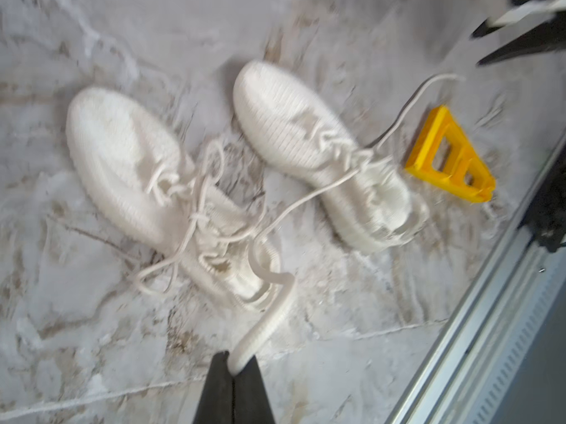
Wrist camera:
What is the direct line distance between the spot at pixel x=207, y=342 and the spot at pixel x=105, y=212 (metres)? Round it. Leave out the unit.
0.16
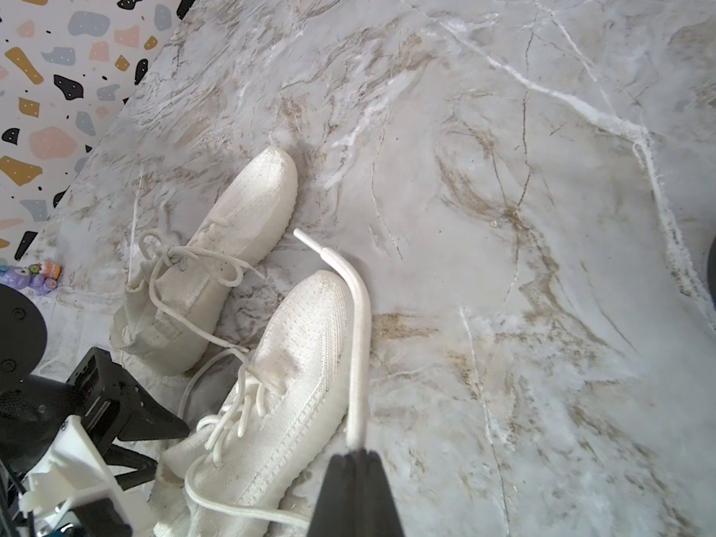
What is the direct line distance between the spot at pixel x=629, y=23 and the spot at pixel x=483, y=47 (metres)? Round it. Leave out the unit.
0.11
